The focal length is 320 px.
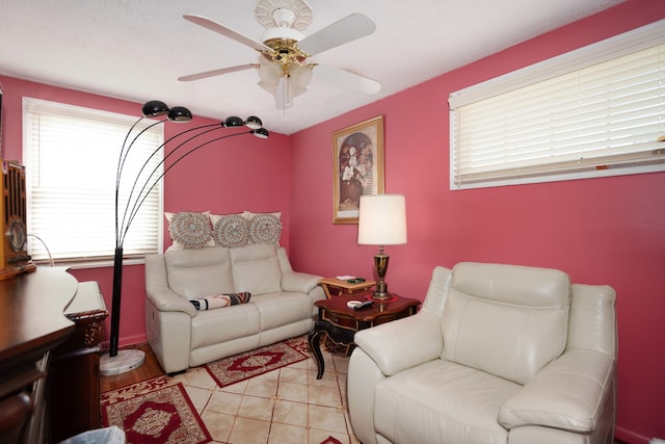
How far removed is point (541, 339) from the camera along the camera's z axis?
1.62m

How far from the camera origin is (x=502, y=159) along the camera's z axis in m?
2.36

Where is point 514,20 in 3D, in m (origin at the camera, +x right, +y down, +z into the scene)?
(1.11, -1.23, 1.98)

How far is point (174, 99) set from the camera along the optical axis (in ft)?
10.7

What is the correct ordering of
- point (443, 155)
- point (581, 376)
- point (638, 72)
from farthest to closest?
point (443, 155) → point (638, 72) → point (581, 376)

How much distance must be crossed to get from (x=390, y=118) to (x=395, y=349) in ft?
7.28

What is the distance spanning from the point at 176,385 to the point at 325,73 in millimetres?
2468

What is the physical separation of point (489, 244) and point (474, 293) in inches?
23.0

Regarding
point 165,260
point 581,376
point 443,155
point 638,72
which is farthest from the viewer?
point 165,260

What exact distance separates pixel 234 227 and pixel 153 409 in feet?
6.29

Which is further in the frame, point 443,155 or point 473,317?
point 443,155

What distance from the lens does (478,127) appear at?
2.49 metres

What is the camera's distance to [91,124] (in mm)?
3107

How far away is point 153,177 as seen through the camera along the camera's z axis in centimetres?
347

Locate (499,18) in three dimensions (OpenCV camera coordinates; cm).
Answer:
(100, -123, 195)

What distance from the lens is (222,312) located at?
2.87 m

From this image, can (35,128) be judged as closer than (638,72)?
No

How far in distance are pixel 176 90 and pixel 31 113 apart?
1.21 m

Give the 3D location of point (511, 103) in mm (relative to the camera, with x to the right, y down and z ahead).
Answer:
(1271, -840, 2301)

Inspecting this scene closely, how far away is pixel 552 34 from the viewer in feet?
6.88

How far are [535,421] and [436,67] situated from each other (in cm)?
241

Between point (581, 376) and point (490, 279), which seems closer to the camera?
point (581, 376)

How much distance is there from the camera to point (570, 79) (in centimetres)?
202
